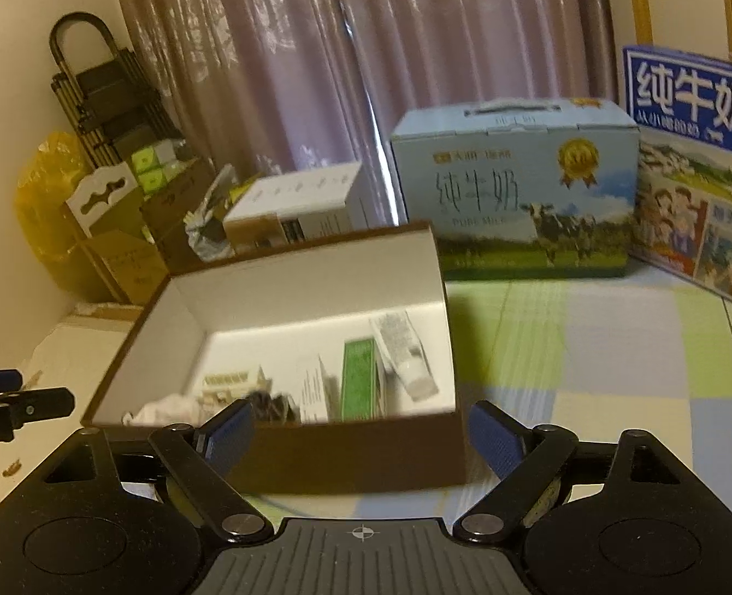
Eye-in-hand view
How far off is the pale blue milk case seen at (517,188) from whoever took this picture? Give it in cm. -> 40.4 cm
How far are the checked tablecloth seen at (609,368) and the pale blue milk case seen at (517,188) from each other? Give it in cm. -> 20.9 cm
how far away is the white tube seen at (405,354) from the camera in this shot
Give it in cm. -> 40.9 cm
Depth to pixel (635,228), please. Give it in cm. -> 43.3 cm
